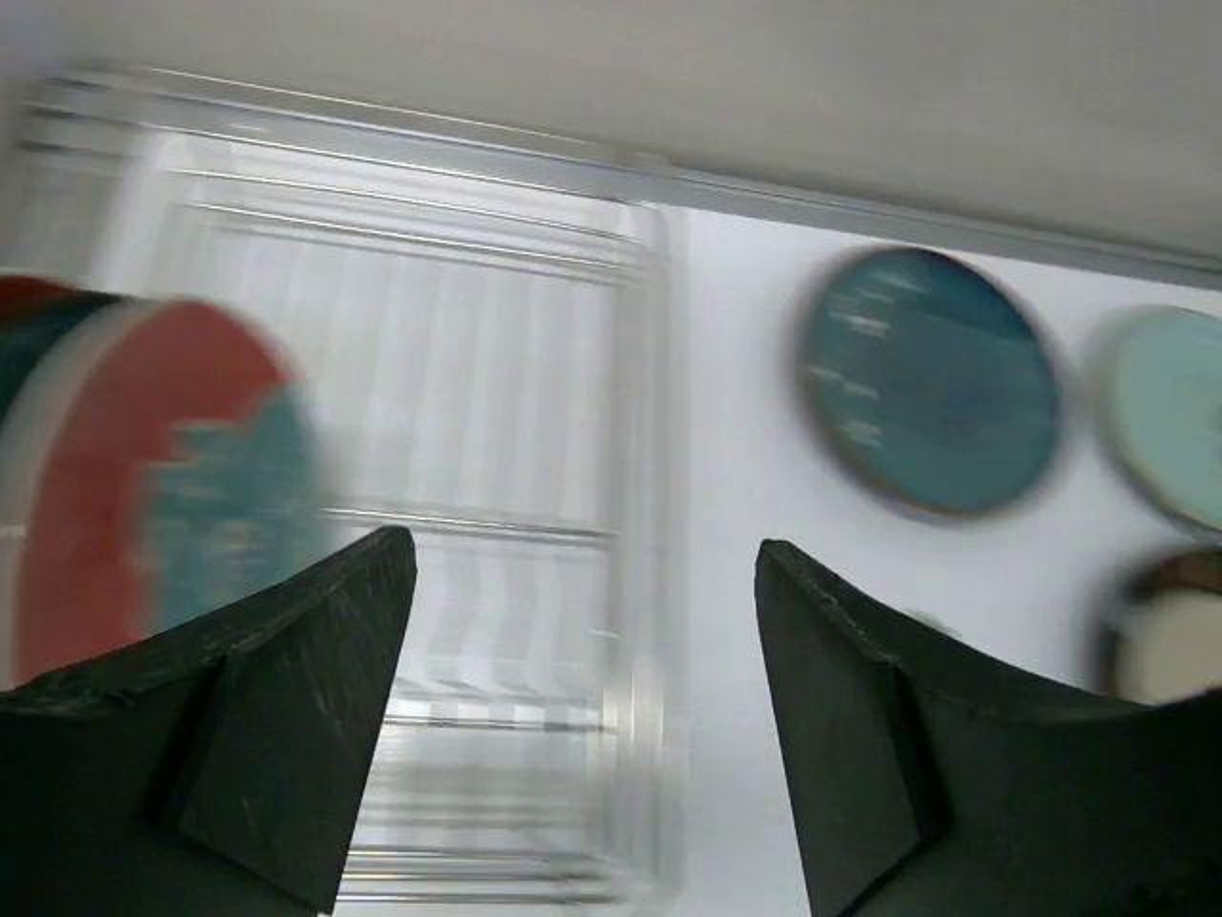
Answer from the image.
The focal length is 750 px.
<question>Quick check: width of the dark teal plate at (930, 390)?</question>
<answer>20.2 centimeters</answer>
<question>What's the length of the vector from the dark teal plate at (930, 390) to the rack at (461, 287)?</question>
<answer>33.8 centimeters</answer>
